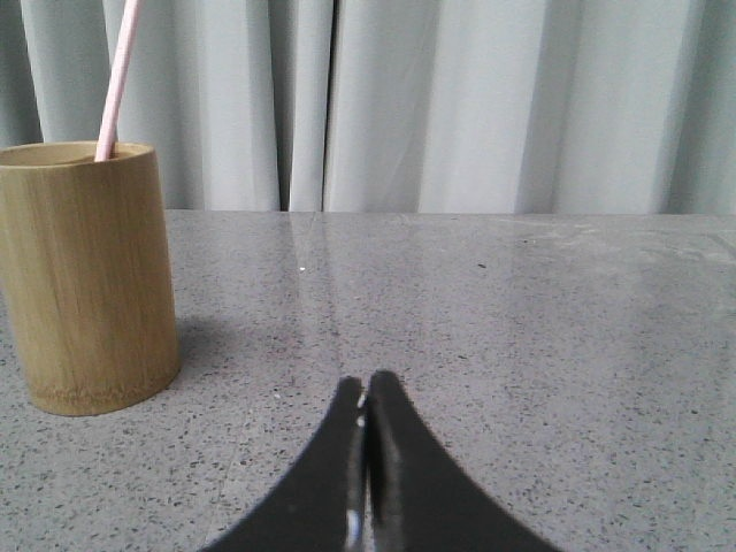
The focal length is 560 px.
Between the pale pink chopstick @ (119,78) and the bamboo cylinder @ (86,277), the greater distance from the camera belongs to the pale pink chopstick.
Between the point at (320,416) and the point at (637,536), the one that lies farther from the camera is the point at (320,416).
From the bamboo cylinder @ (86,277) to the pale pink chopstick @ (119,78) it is 12.4 centimeters.
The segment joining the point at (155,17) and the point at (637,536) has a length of 65.7 centimeters.
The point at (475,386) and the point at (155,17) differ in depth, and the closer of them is the point at (475,386).
